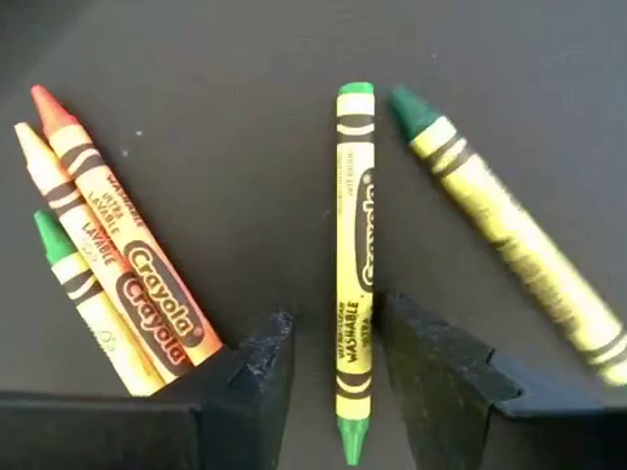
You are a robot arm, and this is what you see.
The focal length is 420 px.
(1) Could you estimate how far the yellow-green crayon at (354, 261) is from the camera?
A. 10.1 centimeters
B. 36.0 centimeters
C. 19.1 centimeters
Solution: A.
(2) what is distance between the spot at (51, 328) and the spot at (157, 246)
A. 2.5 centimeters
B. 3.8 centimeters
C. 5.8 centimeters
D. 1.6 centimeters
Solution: B.
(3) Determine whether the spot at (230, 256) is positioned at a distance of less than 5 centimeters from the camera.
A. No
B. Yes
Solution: A.
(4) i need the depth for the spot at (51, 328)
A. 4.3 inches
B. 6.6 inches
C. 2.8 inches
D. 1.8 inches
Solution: A.
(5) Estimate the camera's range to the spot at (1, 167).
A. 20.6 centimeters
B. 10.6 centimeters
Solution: B.
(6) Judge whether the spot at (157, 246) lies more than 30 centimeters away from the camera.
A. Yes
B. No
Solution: B.
